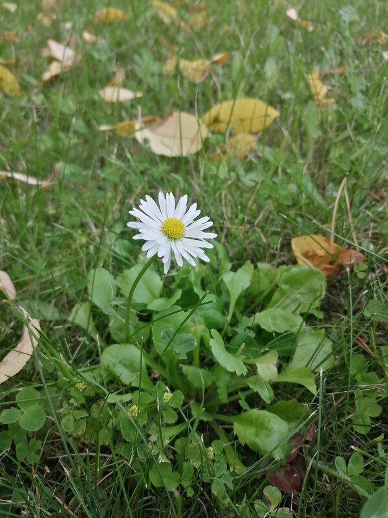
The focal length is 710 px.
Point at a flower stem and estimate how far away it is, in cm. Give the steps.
Pixel: (131, 296)
Endpoints: (125, 341), (153, 256)
Size in pixels = sqrt((153 - 125)^2 + (341 - 256)^2) = 89 px
Real size: about 2.2 cm
Distance = focal length * real size / size in pixels = 710 * 2.2 / 89 = 17.6 cm
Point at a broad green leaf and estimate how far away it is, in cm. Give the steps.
Pixel: (299, 289)
Endpoints: (267, 307), (324, 275)
Size in pixels = sqrt((324 - 267)^2 + (307 - 275)^2) = 65 px
Real size: about 2.0 cm
Distance = focal length * real size / size in pixels = 710 * 2.0 / 65 = 21.8 cm
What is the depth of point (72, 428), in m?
0.184
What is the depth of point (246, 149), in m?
0.272
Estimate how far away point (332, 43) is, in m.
0.316
